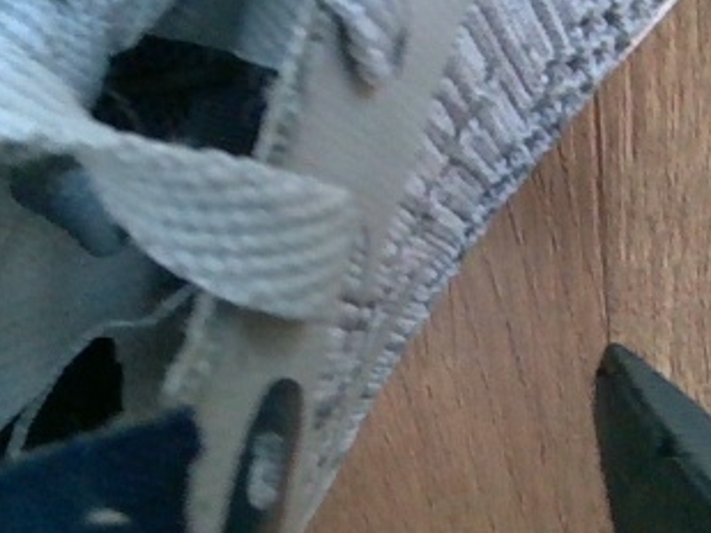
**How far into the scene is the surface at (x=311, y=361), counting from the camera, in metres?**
Close to 0.067 m.

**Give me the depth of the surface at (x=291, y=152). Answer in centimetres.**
I'd estimate 6.0 cm.

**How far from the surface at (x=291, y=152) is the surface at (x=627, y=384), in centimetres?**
Straight line: 5.1 cm.

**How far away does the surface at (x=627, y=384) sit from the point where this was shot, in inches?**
Around 3.8 in.

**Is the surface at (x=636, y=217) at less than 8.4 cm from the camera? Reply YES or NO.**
NO

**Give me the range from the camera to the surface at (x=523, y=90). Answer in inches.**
That's 3.3 in.

